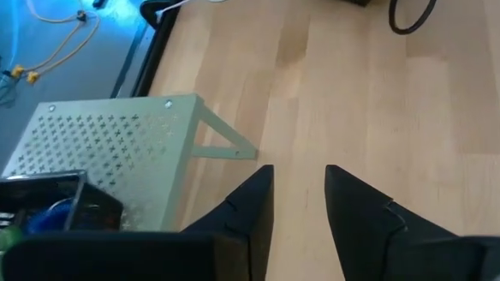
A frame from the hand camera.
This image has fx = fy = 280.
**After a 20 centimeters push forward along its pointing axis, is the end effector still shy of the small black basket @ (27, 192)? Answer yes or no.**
no

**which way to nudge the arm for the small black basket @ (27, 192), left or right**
left

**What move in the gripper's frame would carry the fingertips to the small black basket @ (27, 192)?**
20.8 centimeters left; 6.8 centimeters down; 9.3 centimeters forward

